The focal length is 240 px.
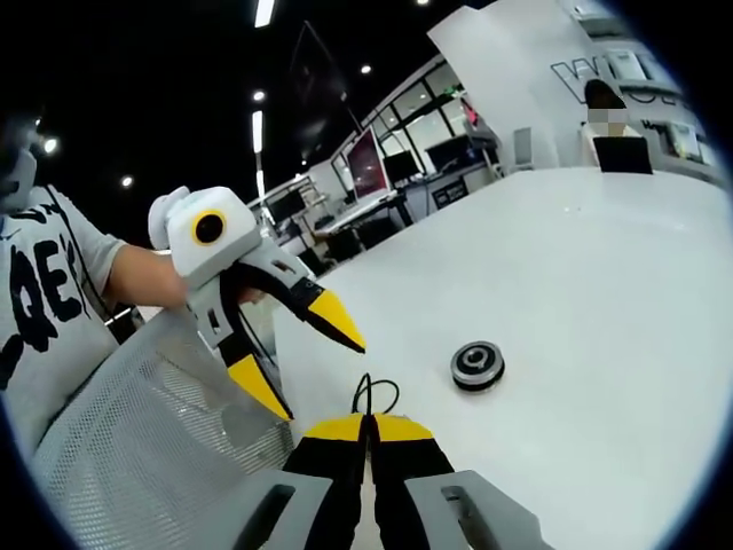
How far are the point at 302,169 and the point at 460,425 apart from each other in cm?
546.0

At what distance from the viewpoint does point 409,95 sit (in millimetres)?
2876

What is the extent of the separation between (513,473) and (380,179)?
78.2cm

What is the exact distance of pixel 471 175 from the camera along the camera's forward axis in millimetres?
1973

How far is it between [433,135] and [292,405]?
4.01 m

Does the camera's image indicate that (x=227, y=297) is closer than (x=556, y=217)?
Yes

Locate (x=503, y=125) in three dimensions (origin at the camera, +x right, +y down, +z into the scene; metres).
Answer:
(1.294, -1.609, 1.646)

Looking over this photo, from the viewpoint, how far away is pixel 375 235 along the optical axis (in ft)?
8.55

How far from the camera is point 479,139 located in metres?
1.88

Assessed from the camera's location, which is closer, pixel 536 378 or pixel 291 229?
pixel 536 378

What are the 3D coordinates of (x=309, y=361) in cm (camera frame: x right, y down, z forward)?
(-7.8, 9.1, 30.8)

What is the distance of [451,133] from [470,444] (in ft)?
12.56

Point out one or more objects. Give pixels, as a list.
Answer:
- thin black rubber ring (377, 395)

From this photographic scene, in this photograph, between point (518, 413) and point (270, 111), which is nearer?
point (518, 413)

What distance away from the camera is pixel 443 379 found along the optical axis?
0.19m

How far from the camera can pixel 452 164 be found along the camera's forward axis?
84.31 inches

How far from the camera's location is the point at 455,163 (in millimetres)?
2141

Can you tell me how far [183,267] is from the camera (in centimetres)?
14.0
